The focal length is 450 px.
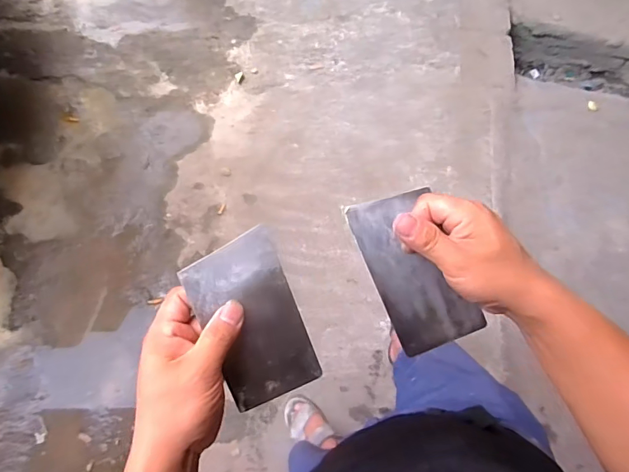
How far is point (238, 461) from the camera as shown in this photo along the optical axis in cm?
137.5

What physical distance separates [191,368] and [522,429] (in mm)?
465

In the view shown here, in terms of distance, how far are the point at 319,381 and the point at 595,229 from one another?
1.019m

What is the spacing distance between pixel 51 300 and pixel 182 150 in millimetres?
681

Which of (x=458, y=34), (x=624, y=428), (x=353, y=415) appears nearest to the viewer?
(x=624, y=428)

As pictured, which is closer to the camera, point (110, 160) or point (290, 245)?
point (290, 245)

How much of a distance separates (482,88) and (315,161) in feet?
2.115

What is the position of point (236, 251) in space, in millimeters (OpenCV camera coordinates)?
(-60, 12, 344)

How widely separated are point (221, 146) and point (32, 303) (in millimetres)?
846

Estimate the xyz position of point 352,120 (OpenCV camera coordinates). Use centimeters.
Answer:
(13.4, -41.0, 158.9)

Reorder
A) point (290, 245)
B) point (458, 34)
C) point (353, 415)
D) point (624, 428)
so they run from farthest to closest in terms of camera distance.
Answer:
point (458, 34), point (290, 245), point (353, 415), point (624, 428)

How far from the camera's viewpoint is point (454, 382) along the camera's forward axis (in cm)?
68.3

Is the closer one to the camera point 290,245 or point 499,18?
point 290,245

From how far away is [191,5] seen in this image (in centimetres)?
184.2

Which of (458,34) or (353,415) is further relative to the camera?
(458,34)

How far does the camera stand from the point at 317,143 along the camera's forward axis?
5.186 feet

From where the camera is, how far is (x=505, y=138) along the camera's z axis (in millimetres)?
1551

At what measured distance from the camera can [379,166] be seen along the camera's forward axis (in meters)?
1.502

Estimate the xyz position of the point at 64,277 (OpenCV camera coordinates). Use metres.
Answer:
(-0.855, 0.140, 1.529)

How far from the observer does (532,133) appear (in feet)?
5.199

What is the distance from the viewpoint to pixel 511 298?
1.070 ft

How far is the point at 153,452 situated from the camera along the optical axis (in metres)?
0.301

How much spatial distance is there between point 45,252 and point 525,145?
5.620 ft
